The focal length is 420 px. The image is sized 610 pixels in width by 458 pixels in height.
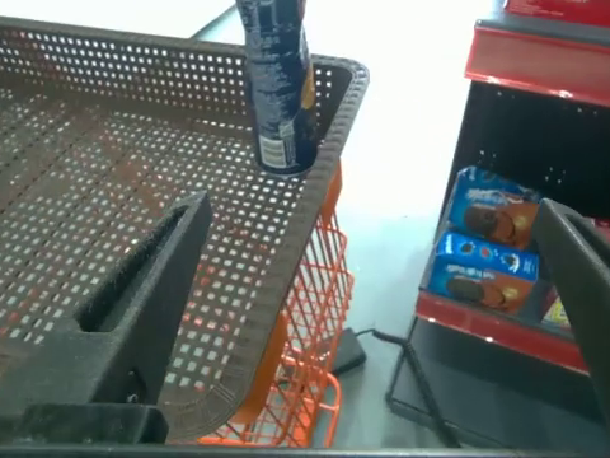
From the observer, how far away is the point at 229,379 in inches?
8.85

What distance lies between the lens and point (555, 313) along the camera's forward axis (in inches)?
23.31

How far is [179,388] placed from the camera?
280 millimetres

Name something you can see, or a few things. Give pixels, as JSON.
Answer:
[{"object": "basket wall", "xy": [328, 152]}]

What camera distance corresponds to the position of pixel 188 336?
31.0cm
